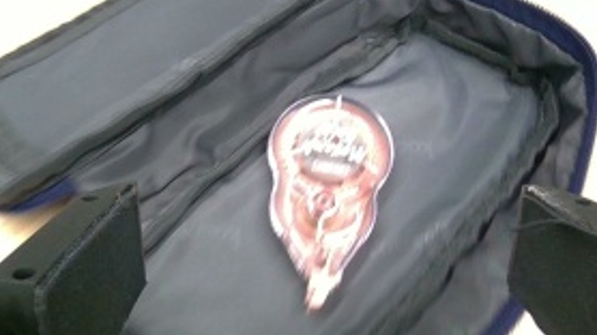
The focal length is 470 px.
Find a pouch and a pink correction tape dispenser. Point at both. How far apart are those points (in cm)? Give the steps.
Pouch: pixel (142, 97), depth: about 18.2 cm
Pink correction tape dispenser: pixel (331, 142), depth: about 21.9 cm
Difference across the image: about 7.9 cm
Depth difference = 21.9 - 18.2 = 3.7 cm
Straight-line distance = sqrt(difference across the image^2 + depth difference^2) = sqrt(7.9^2 + 3.7^2) = 8.7 cm
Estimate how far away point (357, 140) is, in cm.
21.8
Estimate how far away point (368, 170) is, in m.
0.21
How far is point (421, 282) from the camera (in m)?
0.17
